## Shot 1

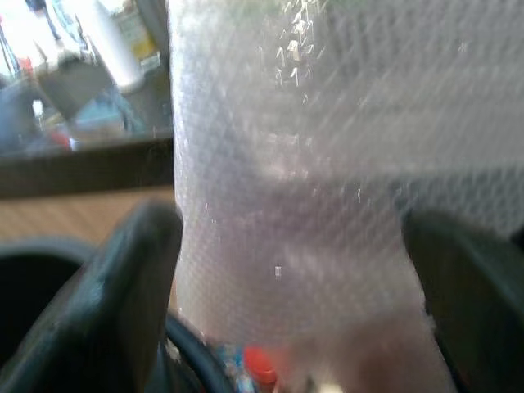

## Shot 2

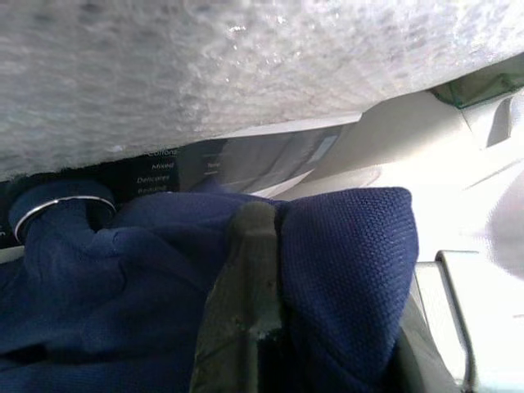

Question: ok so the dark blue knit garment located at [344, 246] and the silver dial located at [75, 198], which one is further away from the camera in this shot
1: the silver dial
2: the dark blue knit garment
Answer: 1

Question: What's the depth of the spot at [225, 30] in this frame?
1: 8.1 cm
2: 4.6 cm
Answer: 1

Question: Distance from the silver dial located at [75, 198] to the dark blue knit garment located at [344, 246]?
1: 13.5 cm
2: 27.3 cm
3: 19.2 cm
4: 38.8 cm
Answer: 1

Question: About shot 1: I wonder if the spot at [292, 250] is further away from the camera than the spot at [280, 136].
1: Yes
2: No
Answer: 1

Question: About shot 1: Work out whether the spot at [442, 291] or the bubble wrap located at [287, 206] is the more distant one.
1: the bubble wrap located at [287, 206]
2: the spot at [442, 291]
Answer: 1

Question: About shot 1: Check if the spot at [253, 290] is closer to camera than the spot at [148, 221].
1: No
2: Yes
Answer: 1

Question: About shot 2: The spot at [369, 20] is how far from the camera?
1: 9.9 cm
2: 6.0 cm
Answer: 1

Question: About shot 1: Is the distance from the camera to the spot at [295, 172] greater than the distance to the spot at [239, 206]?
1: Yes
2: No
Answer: 2

